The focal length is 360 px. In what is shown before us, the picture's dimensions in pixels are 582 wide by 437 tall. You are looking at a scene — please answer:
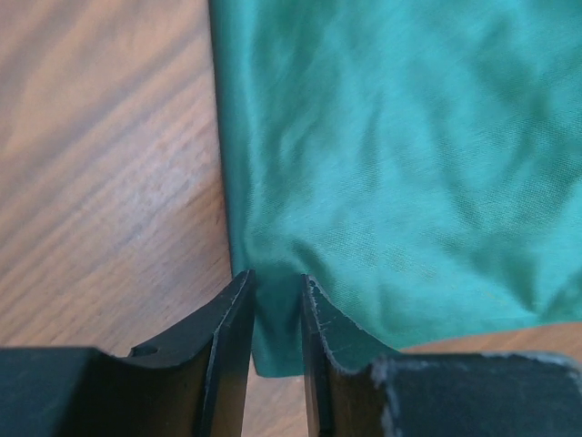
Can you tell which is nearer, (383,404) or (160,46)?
(383,404)

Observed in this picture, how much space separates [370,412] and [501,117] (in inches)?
6.52

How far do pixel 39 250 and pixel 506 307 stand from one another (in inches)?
8.61

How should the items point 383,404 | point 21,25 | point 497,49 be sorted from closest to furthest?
point 383,404
point 21,25
point 497,49

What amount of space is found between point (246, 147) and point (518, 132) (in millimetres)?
126

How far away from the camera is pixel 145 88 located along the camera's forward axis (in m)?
0.139

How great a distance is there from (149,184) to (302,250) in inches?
2.80

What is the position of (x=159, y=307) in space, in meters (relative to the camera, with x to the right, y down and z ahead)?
(-0.062, 0.039, 0.160)

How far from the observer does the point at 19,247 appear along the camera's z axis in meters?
0.148

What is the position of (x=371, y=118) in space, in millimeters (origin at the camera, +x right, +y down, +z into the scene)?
(32, -44, 154)

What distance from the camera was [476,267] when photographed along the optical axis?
0.569 ft

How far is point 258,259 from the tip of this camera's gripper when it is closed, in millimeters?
14

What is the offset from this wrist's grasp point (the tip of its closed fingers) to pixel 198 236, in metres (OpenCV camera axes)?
(-0.035, -0.018, 0.006)

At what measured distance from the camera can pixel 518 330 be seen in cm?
18.3

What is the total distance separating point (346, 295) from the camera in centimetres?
16.8

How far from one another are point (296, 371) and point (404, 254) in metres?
0.078

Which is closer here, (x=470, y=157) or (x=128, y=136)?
(x=128, y=136)

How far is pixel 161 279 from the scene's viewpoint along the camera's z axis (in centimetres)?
15.7

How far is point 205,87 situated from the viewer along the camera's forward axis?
0.461 ft

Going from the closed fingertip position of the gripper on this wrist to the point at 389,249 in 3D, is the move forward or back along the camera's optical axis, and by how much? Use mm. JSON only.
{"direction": "forward", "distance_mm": 19}

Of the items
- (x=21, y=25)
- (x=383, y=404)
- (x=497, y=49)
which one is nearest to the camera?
(x=383, y=404)

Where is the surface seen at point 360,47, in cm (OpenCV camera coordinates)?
(2.6, -7.2, 14.6)

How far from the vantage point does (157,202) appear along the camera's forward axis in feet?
0.490

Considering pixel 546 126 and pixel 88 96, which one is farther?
pixel 546 126

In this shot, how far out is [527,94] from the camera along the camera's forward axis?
16.0 centimetres

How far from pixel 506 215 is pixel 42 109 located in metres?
0.206

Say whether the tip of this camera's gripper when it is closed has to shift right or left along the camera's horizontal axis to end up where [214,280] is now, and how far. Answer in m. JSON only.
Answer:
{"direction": "left", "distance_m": 0.029}
